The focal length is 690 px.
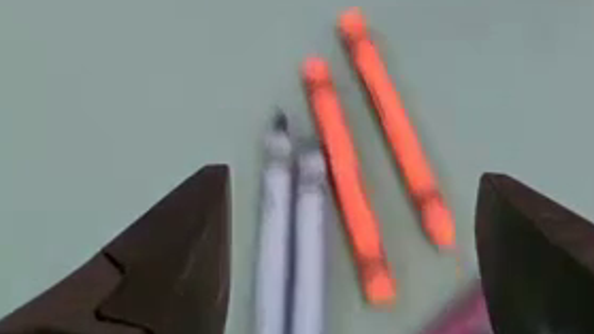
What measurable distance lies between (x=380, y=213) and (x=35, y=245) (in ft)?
0.317

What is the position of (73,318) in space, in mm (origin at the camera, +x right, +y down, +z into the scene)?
(-20, 13, 63)

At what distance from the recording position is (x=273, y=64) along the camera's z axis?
22.7 centimetres

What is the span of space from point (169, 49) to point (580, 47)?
0.145 m

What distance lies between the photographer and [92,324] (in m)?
0.061

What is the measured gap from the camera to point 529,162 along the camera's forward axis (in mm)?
217

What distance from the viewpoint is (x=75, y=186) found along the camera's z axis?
0.656 feet

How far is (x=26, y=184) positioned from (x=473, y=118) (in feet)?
0.455

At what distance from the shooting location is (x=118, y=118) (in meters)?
0.212

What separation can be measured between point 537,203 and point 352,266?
10.6 cm

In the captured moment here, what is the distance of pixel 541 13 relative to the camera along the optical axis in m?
0.250

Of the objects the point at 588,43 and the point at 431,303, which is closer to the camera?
the point at 431,303

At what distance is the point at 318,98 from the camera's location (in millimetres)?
216

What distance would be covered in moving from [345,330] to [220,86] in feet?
0.281

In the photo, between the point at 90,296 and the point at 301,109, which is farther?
the point at 301,109

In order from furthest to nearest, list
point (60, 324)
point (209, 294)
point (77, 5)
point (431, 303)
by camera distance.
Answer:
point (77, 5) > point (431, 303) > point (209, 294) > point (60, 324)

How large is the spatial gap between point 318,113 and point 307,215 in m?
0.035

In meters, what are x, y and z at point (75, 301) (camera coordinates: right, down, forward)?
(-0.021, 0.012, 0.066)

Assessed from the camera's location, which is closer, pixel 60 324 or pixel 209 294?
pixel 60 324

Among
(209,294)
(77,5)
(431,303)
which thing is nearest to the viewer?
(209,294)

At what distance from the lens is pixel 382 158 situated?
0.700 ft

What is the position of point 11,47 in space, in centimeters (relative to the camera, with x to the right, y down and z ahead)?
(-9.2, -3.9, 21.9)

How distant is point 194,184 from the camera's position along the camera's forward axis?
0.098 metres
